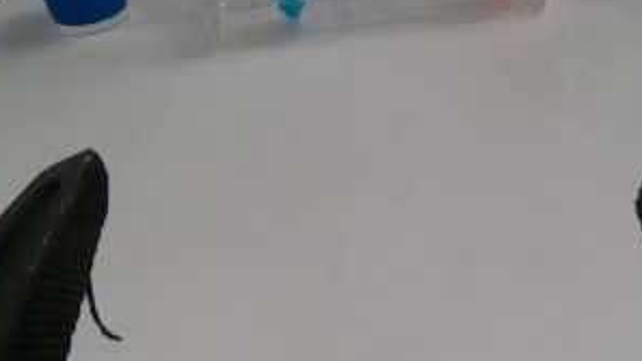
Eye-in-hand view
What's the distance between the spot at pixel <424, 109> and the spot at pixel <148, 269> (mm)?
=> Around 182 mm.
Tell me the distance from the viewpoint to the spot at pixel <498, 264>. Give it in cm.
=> Around 30.7 cm.
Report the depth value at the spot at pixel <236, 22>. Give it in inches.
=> Around 19.1 in.
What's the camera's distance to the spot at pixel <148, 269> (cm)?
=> Around 32.5 cm.
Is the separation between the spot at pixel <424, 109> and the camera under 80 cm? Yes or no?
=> Yes.
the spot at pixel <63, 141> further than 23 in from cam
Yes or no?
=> No.
